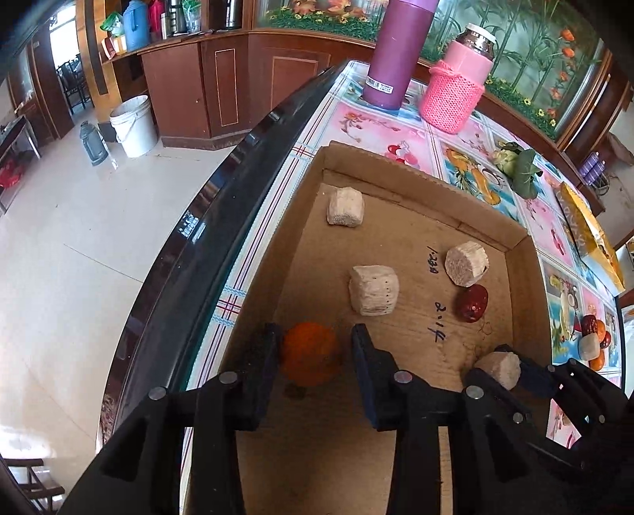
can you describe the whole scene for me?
a black gripper is reaching into an open cardboard box that holds some pale chunky pieces, a dark red fruit and an orange one. the box sits on a table with a colorful patterned cloth, along with a couple of bottles and some greens. behind it there's a wooden counter, a decorated glass panel and a shiny pale tiled floor.
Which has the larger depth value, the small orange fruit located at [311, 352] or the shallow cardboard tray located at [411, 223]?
It's the shallow cardboard tray.
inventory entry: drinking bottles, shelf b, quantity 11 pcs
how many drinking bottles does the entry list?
11 pcs
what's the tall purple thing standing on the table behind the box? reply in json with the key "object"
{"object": "bottle"}
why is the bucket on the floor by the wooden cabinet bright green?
it isn't green, it's white
